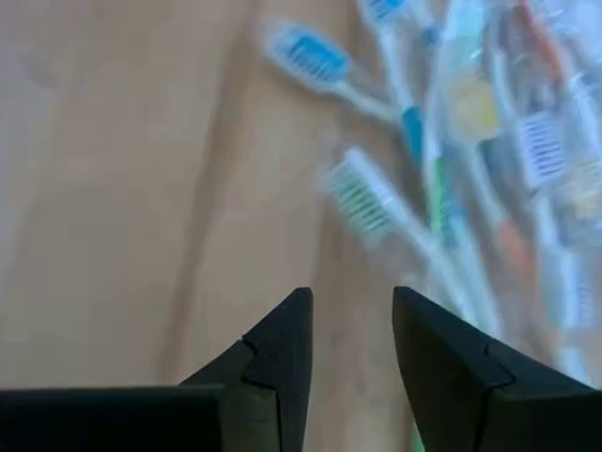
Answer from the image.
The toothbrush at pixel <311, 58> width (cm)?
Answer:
Approximately 1.9 cm.
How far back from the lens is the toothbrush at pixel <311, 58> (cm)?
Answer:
The toothbrush at pixel <311, 58> sits about 15.7 cm away.
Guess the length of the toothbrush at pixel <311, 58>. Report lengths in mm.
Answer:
Maybe 65 mm.
